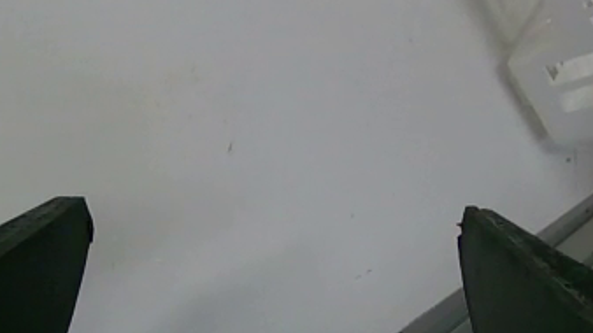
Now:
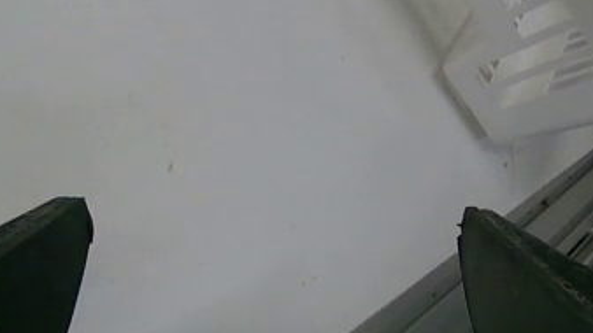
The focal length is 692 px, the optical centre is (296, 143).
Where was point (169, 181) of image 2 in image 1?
[224, 166]
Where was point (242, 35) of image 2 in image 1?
[304, 18]
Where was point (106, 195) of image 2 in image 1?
[156, 174]
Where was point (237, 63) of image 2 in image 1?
[297, 47]
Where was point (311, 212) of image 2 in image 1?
[366, 204]
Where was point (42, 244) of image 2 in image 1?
on the gripper
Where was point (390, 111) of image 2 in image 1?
[450, 101]
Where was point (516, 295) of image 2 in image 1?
on the gripper
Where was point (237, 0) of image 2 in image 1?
out of view
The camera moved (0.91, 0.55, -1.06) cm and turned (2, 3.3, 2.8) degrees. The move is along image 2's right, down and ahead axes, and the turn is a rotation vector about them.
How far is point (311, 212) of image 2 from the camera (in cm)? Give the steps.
Same point in image 1: (366, 204)
Lens distortion: small
Corrected for the turn = (366, 204) rotated by (-2, -3.3, -2.8) degrees = (330, 226)
Parallax in x = 330 - 311 = 19 px
Pixels from centre = 330 - 296 = 34 px
Depth = (focal length * move right - pixels from centre * move ahead) / parallax = (692 * 0.91 - 34 * (-1.06)) / 19 = (629.72 - (-36.04)) / 19 = 665.76 / 19 = 35.0 cm
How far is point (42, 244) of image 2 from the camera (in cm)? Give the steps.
Same point in image 1: it moves with the camera, so can't triangulate
Depth ~ 12.7 cm
